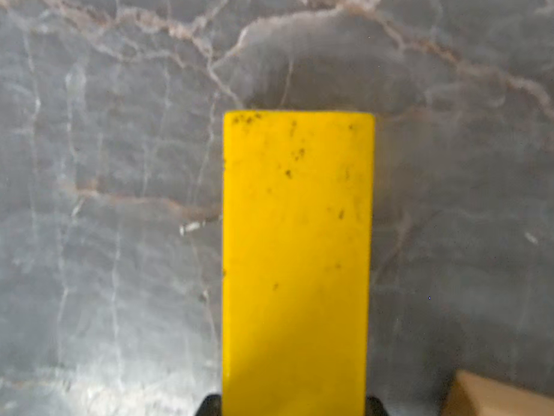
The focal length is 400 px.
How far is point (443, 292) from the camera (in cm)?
9.9
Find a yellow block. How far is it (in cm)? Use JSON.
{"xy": [298, 373], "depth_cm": 8.1}
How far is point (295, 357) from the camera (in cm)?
8.1
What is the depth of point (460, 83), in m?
0.092
